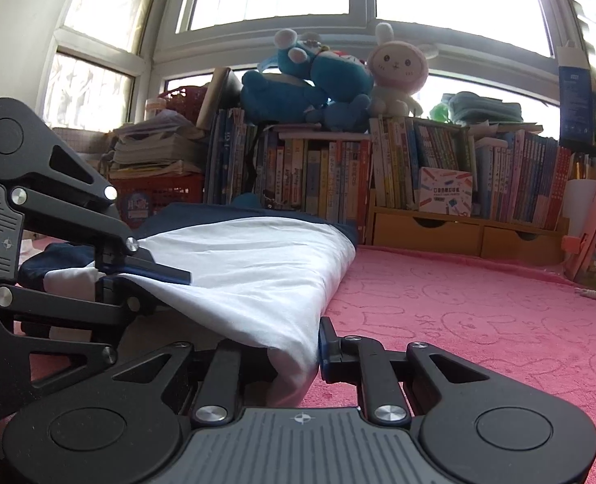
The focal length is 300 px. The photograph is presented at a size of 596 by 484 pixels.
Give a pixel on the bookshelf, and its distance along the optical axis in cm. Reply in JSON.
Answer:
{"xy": [417, 167], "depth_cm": 62.9}

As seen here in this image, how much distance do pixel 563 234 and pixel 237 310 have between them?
0.75 metres

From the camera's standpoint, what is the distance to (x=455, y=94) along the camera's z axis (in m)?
0.62

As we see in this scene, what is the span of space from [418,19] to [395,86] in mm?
290

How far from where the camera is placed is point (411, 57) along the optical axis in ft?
1.98

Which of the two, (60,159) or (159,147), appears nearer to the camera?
(60,159)

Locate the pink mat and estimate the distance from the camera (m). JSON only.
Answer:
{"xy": [478, 318], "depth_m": 0.276}

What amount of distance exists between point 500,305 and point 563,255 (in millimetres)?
405

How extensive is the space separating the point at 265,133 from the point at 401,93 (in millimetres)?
343

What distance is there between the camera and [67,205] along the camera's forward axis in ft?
0.33

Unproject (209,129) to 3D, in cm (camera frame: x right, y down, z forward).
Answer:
(-19.7, -25.1, 62.4)

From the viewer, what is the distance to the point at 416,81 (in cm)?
62.9

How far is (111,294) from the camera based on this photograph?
4.49 inches

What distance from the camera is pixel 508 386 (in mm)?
55

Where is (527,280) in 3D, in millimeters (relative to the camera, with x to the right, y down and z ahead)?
(404, 64, 423)

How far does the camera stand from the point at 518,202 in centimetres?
55.7

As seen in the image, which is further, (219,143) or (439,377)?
(219,143)

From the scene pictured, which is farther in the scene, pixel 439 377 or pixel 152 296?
pixel 152 296

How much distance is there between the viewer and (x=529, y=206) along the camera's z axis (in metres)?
0.56
